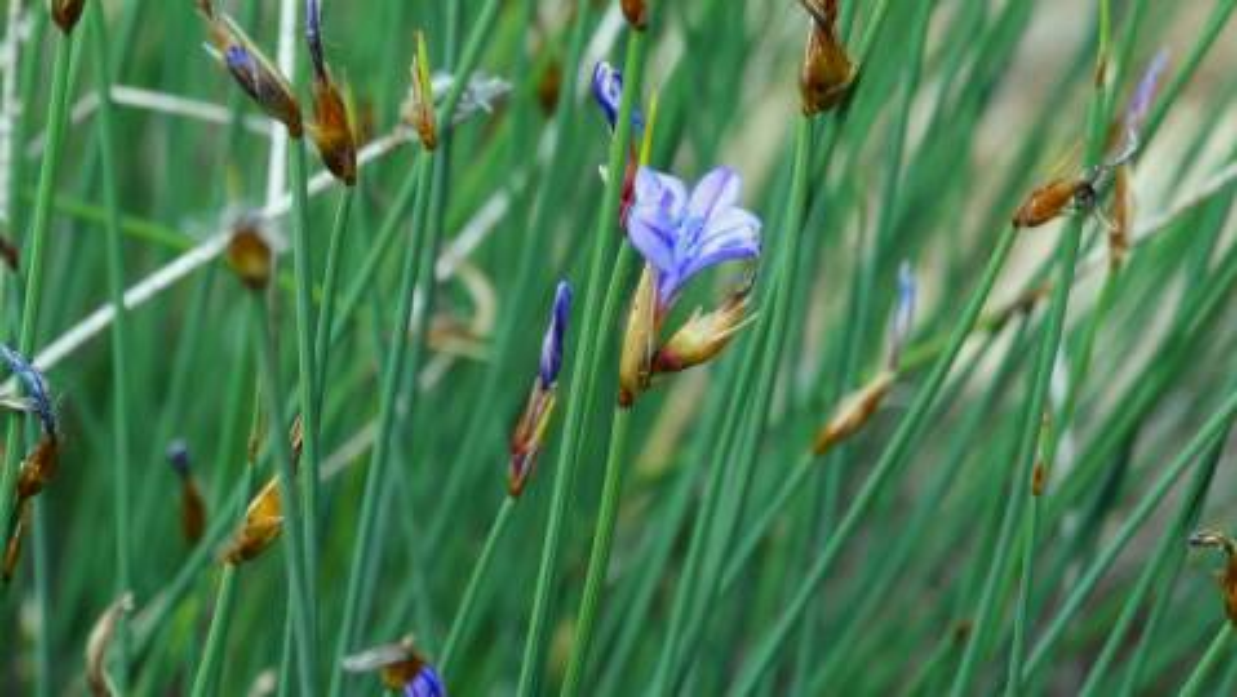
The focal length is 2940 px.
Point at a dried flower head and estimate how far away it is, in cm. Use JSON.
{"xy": [254, 73], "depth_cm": 43.6}
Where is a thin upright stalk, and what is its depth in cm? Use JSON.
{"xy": [476, 584], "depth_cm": 49.7}
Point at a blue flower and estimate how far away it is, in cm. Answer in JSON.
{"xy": [690, 228], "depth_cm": 43.5}
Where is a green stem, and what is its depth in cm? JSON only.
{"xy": [303, 357], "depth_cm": 45.0}
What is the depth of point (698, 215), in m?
0.436
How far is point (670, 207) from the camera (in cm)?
43.2
